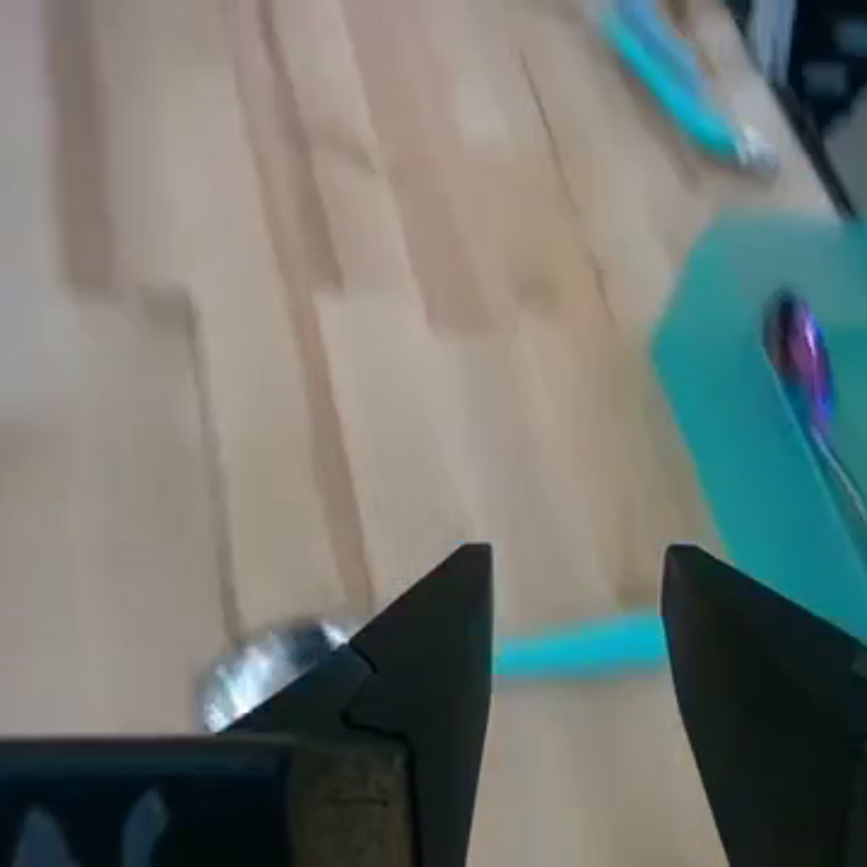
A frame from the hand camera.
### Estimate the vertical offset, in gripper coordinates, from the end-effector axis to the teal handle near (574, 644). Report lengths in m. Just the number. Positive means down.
0.101

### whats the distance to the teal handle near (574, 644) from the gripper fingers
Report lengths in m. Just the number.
0.166

